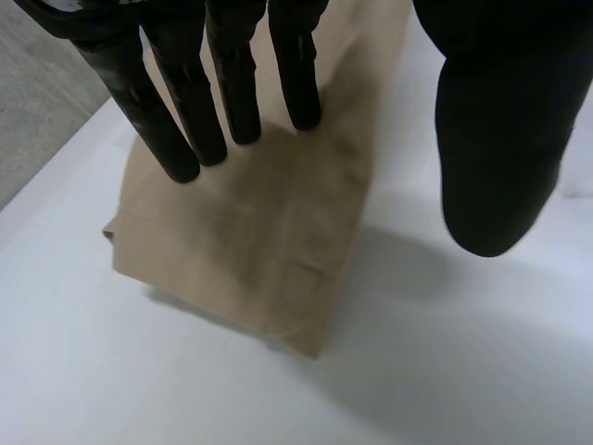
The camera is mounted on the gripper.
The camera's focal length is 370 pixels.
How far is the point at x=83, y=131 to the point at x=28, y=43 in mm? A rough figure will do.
138 mm
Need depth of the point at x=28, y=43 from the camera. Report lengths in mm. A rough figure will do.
537 mm
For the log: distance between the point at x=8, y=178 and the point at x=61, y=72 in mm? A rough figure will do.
185 mm
